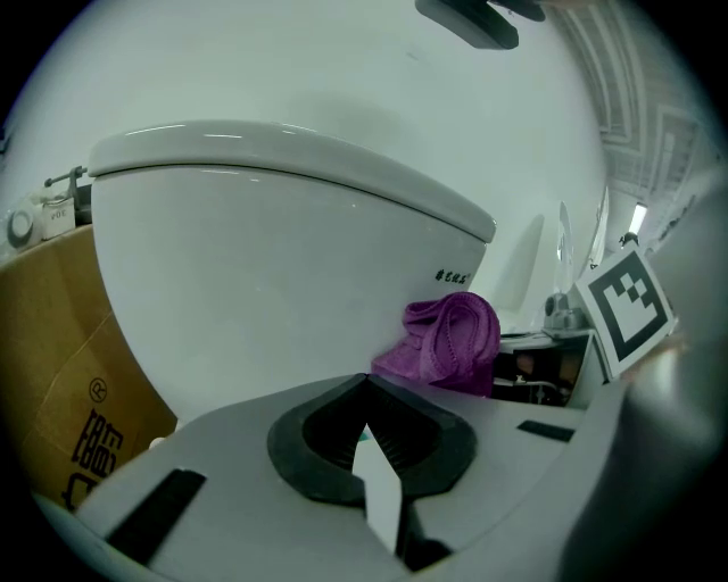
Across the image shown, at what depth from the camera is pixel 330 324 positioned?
12.5cm

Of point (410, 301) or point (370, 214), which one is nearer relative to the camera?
point (370, 214)

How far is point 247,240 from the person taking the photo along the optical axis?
8.1 centimetres

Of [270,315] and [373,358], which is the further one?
[373,358]

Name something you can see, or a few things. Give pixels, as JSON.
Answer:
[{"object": "cloth", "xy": [445, 338]}]

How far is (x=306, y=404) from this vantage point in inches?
2.66

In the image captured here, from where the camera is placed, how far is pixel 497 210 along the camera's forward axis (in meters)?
0.392

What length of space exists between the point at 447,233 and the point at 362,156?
0.082 meters

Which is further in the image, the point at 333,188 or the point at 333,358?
the point at 333,358

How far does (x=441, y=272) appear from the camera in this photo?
0.136 metres

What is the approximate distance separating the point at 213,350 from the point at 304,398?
93mm

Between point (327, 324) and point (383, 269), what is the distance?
57 mm

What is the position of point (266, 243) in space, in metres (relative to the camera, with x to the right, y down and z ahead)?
(-0.053, -0.026, 0.086)

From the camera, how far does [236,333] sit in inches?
4.08

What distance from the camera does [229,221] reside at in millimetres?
73

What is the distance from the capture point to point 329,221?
91 millimetres

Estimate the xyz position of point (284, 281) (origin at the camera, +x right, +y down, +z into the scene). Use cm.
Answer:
(-4.8, -0.5, 9.9)

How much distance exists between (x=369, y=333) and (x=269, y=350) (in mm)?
81
